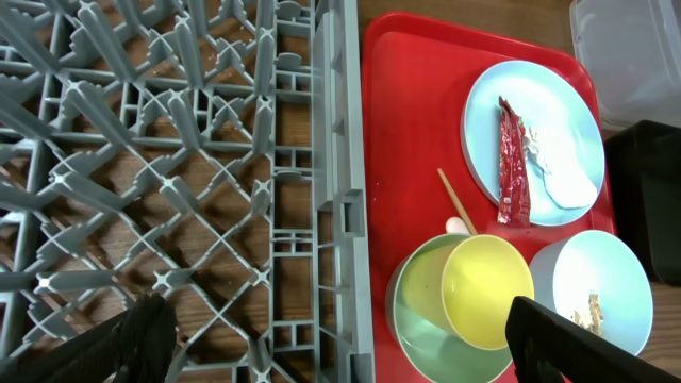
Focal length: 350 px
Could you tell me how far apart the rack at (160, 160) and the spot at (163, 337) really are in mm? Write numbers in words. Answer: one hundred ninety-one millimetres
Tell me the distance from the viewpoint to the yellow cup at (484, 298). Give it in mm. Write numbers in words. Answer: two hundred fifty millimetres
Can you tell how far the rack at (160, 160) is from the camera in mm? Write numbers in words. Answer: two hundred fifty millimetres
Tell me if the spot at (565, 134) is beyond 200 millimetres from the camera. Answer yes or no. Answer: yes
Any idea how far the spot at (565, 134) is from the yellow cup at (484, 298) in mm? Write numbers in words. Answer: two hundred fifty-eight millimetres
